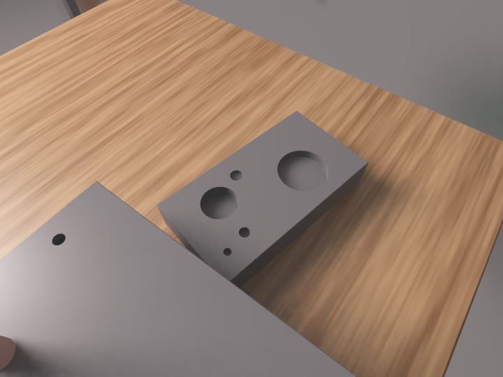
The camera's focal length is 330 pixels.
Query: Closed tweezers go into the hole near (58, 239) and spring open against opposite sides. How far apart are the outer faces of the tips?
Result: 0.7 centimetres.
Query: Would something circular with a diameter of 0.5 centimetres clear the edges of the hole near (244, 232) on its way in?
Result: Yes.
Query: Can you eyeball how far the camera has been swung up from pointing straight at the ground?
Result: 33°.
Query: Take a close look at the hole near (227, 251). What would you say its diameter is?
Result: 0.6 centimetres.
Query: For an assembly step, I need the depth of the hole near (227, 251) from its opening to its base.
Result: 0.5 centimetres.
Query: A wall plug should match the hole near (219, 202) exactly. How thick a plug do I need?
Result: 2.9 centimetres.
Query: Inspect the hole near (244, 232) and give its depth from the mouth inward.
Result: 0.6 centimetres.
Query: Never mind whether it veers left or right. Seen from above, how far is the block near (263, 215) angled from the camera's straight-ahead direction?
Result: 49°.
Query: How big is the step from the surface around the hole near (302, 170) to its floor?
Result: 0.8 centimetres.
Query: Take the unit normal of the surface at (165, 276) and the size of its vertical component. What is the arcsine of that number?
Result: 90°.
